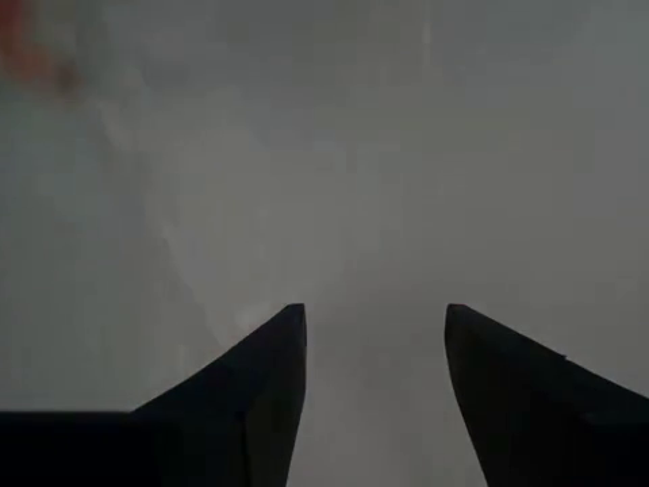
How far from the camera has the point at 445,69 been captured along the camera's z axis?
26.3 centimetres

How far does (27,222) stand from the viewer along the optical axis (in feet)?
0.899

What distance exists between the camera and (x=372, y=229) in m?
0.254

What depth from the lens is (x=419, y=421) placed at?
0.778 ft

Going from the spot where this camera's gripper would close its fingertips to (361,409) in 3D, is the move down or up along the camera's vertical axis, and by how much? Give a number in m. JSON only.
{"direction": "down", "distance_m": 0.072}

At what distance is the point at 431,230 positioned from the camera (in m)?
0.250

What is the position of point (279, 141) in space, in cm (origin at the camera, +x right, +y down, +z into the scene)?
(-2.7, -6.1, 26.6)

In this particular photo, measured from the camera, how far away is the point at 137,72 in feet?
0.922

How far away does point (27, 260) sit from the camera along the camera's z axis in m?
0.271

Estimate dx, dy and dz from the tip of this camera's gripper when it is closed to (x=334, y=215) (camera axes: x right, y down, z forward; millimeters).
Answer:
(-8, -35, 149)

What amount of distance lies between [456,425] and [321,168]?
163 millimetres

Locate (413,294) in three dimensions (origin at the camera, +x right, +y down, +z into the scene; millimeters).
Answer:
(50, 29, 247)

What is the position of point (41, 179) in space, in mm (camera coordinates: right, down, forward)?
(-176, -40, 277)

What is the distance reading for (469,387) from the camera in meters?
0.089

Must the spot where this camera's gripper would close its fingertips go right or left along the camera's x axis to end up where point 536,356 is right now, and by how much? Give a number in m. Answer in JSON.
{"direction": "right", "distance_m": 0.023}

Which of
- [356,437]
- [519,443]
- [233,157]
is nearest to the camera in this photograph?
[519,443]

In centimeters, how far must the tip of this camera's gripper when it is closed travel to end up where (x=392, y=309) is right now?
14.1

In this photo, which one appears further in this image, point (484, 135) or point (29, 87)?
point (29, 87)

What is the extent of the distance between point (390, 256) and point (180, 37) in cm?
19.2

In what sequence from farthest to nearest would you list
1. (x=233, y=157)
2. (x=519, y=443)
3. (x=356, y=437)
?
(x=233, y=157)
(x=356, y=437)
(x=519, y=443)

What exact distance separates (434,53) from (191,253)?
0.622ft

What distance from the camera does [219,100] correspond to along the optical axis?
0.273m

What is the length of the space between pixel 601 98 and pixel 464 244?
119 millimetres

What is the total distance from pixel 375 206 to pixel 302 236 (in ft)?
0.150

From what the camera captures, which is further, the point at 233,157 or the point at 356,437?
the point at 233,157

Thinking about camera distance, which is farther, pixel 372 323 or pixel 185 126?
pixel 185 126

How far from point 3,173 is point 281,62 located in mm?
188
